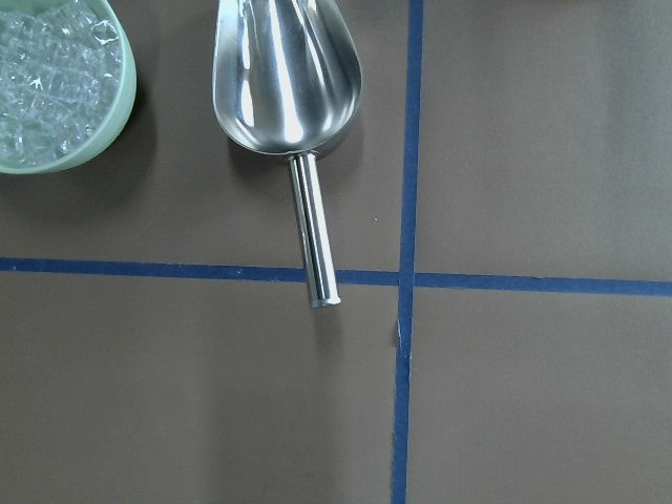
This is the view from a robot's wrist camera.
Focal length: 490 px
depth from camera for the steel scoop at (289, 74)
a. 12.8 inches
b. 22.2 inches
a.
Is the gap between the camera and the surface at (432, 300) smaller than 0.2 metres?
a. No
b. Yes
a.
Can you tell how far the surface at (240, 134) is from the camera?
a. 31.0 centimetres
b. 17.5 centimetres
a.
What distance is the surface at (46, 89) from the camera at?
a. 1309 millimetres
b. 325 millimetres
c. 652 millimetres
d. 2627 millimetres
b.
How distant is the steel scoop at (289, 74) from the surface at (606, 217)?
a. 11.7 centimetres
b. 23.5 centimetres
b.
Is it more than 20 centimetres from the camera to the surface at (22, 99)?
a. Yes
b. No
a.
